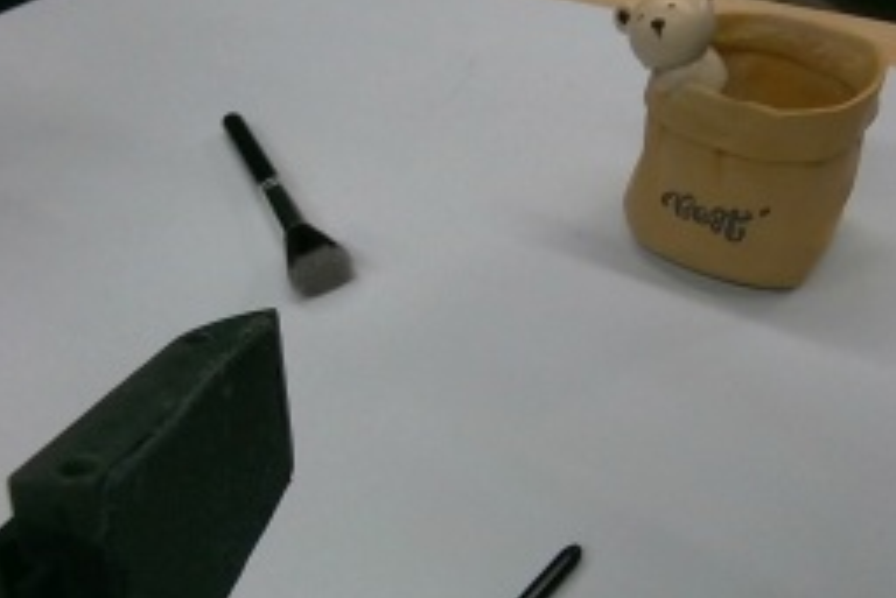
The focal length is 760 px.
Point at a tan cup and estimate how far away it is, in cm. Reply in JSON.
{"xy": [747, 166], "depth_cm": 24.6}
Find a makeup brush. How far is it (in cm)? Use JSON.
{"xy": [320, 267], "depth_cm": 29.4}
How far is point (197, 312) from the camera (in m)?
0.30
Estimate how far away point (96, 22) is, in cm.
51.0
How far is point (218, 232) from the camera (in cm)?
33.3
